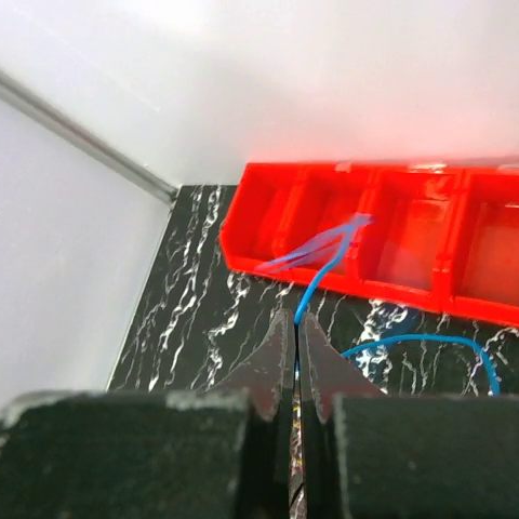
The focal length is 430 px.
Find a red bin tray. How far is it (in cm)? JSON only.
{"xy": [464, 242], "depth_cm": 53.2}
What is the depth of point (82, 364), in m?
0.828
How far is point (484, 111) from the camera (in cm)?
46.0
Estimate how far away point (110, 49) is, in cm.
51.9
